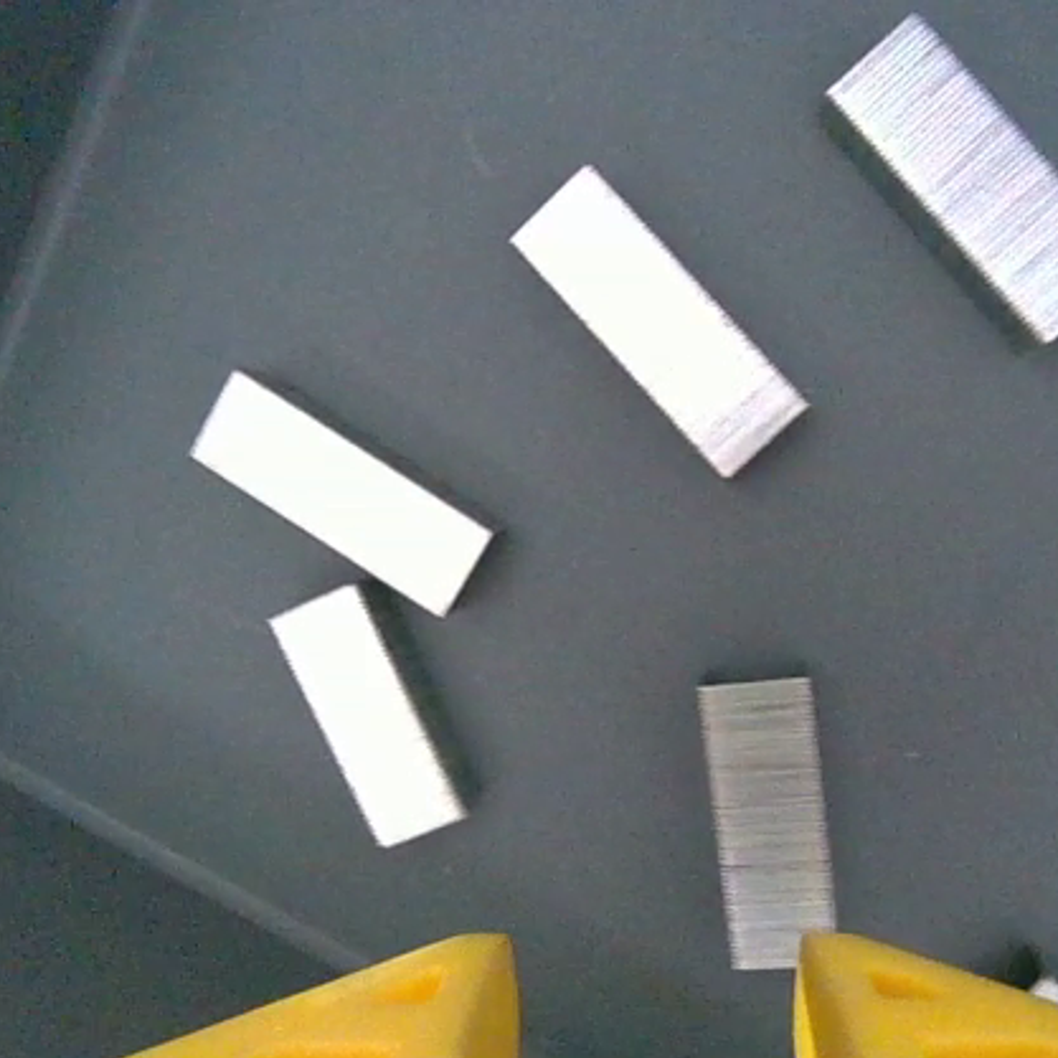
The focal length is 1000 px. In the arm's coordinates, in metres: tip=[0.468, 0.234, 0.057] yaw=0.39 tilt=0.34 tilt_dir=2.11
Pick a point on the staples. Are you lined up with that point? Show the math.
Staples: pixel (660, 320)
Going straight down, the gripper lands at: (666, 856)
Error right in the image ~ 0.001 m
Error up in the image ~ 0.065 m
Image right, in the arm's axes = (cos(yaw), sin(yaw)) = (cos(0.39), sin(0.39)) = (0.925, 0.380)
Image up, in the arm's axes = (-sin(yaw), cos(yaw)) = (-0.380, 0.925)
Move = error right * image right + error up * image up = 0.001 * (0.925, 0.380) + 0.065 * (-0.380, 0.925) = (-0.024, 0.061) m
Goal = tip + move = (0.468, 0.234) + (-0.024, 0.061) = (0.444, 0.295) m
Length of the move = sqrt((-0.024)**2 + 0.061**2) = 0.066 m
Lined up (within 0.02 m)? 0.066 >= 0.02, so no
